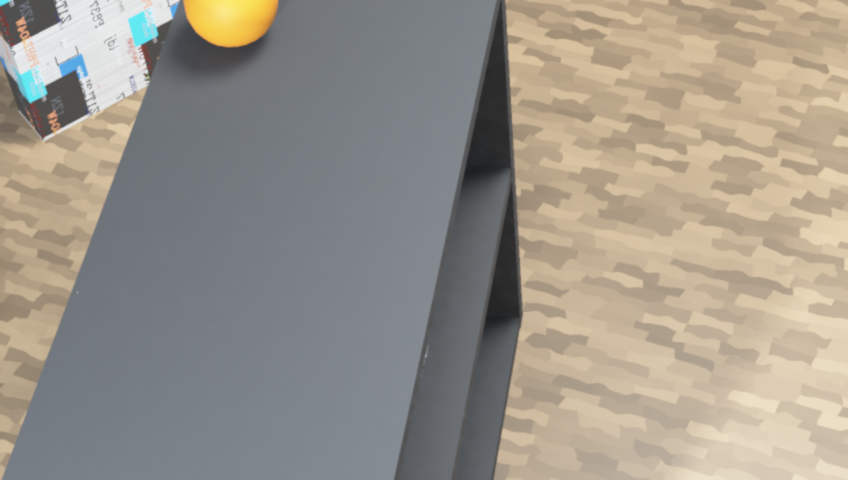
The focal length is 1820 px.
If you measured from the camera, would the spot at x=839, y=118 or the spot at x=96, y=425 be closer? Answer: spot at x=96, y=425
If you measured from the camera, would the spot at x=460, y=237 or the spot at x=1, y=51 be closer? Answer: spot at x=460, y=237
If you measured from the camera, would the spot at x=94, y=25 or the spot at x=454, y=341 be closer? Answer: spot at x=454, y=341
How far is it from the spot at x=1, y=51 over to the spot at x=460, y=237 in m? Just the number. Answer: 0.58
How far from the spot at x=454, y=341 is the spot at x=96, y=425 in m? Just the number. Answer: 0.34
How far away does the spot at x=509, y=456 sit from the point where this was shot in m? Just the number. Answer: 1.53
